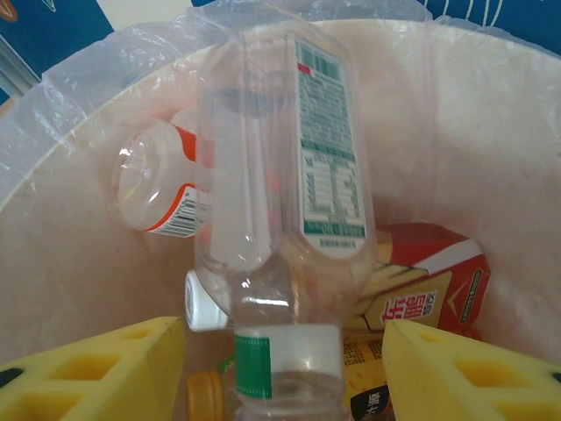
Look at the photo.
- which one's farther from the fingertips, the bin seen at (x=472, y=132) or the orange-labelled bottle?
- the bin
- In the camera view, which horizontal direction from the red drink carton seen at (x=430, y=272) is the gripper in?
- left
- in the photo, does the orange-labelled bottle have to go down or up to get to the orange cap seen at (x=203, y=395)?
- down
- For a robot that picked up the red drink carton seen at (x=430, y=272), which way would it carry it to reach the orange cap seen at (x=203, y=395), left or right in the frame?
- left
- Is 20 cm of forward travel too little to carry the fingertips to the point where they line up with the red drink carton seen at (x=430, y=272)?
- nope
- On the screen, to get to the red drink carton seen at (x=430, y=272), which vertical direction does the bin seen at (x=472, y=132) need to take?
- down
